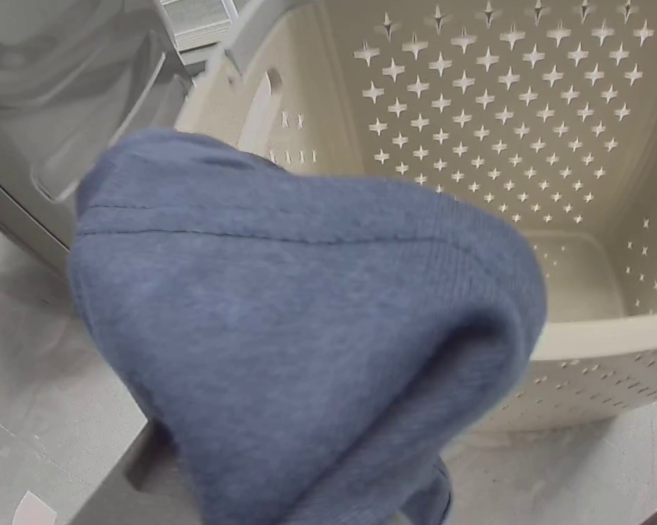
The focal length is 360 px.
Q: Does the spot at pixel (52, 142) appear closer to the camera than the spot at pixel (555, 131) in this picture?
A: yes
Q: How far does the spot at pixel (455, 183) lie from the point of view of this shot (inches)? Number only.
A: 15.5
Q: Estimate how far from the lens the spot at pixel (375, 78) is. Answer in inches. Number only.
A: 11.1
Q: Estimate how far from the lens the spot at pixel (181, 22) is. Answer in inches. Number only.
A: 30.2
